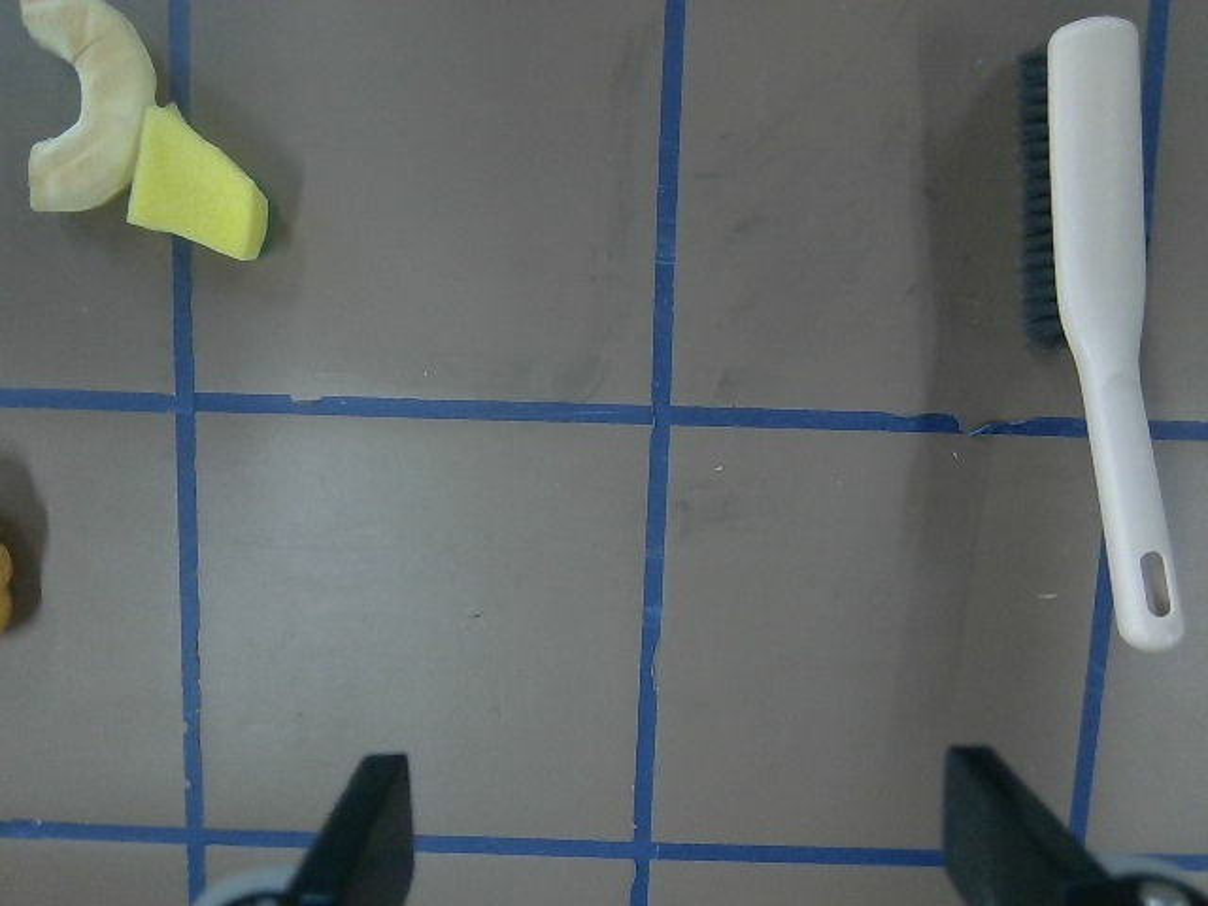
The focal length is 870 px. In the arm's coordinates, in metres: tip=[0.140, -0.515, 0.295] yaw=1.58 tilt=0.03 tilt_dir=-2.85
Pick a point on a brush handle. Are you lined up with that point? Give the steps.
Brush handle: at (1146, 599)
Where the gripper would land: (638, 528)
Error right in the image ≈ 0.216 m
Error up in the image ≈ -0.020 m
Image right, in the arm's axes = (cos(yaw), sin(yaw)) = (cos(1.58), sin(1.58)) = (-0.009, 1.000)
Image up, in the arm's axes = (-sin(yaw), cos(yaw)) = (-1.000, -0.009)
Move = error right × image right + error up × image up = 0.216 × (-0.009, 1.000) + (-0.020) × (-1.000, -0.009) = (0.018, 0.216) m
Goal = tip + move = (0.140, -0.515) + (0.018, 0.216) = (0.158, -0.299) m
Length of the move = √(0.018² + 0.216²) = 0.217 m
Lined up (within 0.02 m)? 0.217 ≥ 0.02, so no
